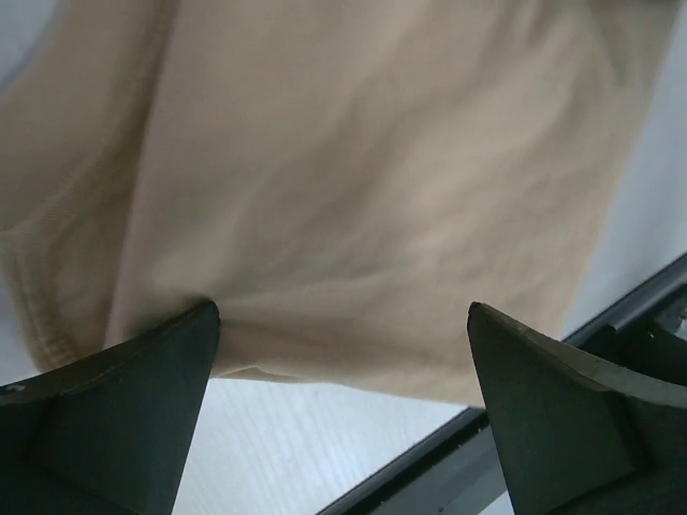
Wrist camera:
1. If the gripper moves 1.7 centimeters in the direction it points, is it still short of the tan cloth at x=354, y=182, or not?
Yes.
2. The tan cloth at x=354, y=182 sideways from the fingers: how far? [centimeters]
Right by 0.5 centimeters.
